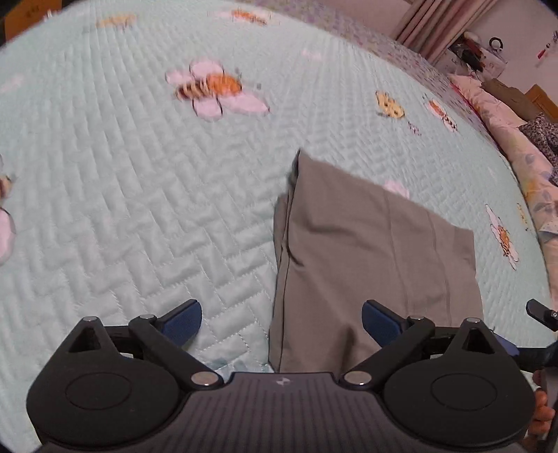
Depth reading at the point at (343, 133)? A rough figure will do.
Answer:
approximately 29 cm
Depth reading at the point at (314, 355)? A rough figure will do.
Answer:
approximately 15 cm
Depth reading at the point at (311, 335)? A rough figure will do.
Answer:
approximately 15 cm
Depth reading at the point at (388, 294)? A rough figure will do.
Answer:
approximately 18 cm
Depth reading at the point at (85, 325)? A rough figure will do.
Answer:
approximately 7 cm
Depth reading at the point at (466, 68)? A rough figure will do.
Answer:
approximately 140 cm
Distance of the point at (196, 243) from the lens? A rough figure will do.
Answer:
approximately 16 cm
